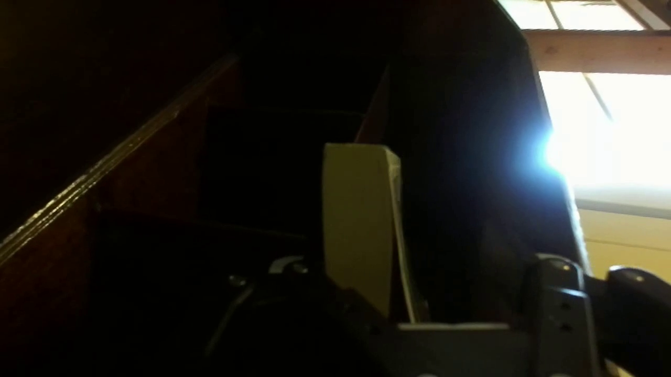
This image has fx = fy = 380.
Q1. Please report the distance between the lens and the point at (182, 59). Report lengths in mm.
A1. 289 mm

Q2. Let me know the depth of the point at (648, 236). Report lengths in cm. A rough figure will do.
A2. 54 cm

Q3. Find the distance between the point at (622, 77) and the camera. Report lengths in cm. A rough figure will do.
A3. 76 cm

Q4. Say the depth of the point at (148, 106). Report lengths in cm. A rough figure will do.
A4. 26 cm

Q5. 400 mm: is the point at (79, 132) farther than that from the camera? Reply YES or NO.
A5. NO

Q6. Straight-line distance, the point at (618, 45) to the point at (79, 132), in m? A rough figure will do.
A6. 0.87 m

